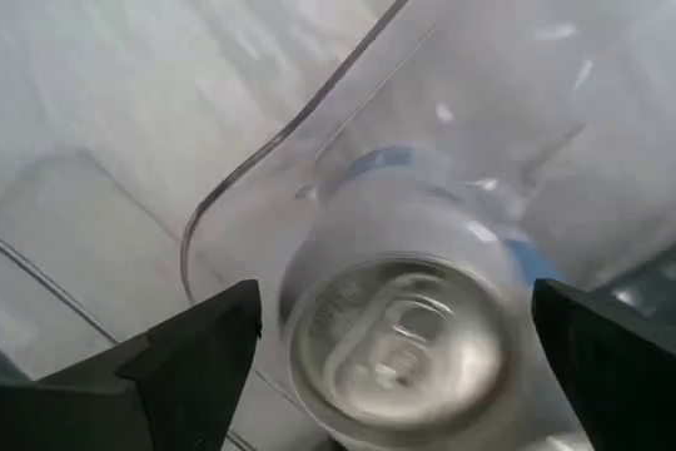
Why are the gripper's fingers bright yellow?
They aren't yellow; they're black.
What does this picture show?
It shows the top of a silver drink can between two black gripper fingers, with a clear plastic container around it.
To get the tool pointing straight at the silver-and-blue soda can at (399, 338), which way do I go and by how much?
left 0.0 inches, then down 0.5 inches
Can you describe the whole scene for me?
A camera looks down at the top of a metal drink can, whose pull tab is visible, with black gripper fingers on either side. Clear plastic with a rounded edge surrounds the can, and a pale surface lies beyond it. The image is somewhat blurry.
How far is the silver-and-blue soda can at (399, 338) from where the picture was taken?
~4.4 inches
